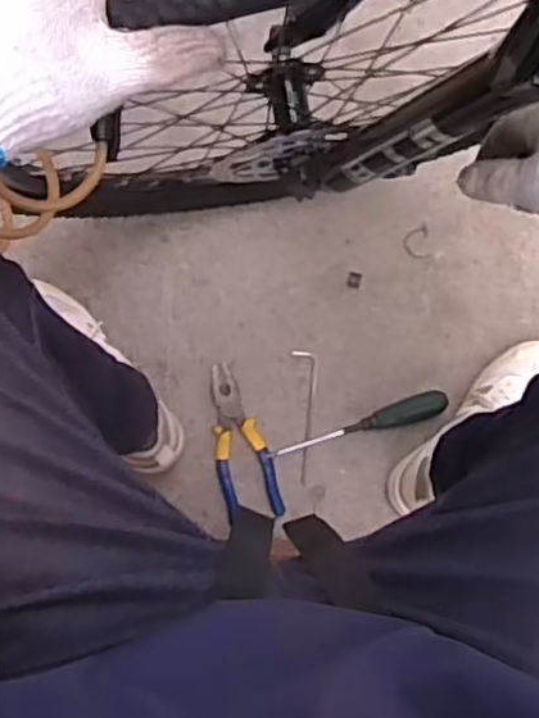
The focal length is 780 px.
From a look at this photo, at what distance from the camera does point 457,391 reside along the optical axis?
3.206 feet

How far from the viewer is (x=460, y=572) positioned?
512 millimetres

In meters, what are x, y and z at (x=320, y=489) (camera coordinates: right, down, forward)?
(0.062, 0.159, 0.949)

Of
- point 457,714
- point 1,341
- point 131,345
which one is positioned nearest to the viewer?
point 457,714

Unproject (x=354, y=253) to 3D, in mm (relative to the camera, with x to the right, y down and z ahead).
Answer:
(106, -130, 981)

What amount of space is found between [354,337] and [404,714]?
652mm

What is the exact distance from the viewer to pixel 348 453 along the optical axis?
37.58 inches

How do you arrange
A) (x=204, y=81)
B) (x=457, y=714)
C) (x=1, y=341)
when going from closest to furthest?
(x=457, y=714)
(x=1, y=341)
(x=204, y=81)

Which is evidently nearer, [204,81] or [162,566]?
[162,566]

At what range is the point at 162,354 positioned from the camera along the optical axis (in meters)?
0.949

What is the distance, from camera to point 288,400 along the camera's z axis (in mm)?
958

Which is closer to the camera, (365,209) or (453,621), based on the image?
(453,621)

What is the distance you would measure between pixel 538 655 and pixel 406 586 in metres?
0.094

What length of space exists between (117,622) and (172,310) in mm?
518

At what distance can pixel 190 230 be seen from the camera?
3.157 ft

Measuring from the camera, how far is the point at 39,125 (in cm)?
39.6

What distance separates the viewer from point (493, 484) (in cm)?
52.9

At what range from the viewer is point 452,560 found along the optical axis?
514mm

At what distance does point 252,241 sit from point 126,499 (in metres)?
0.513

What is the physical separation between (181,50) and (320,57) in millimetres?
269

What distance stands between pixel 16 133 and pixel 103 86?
50 millimetres

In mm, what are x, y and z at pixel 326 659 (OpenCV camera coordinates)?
(32, 166, 423)

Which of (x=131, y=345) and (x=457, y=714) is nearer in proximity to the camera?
(x=457, y=714)
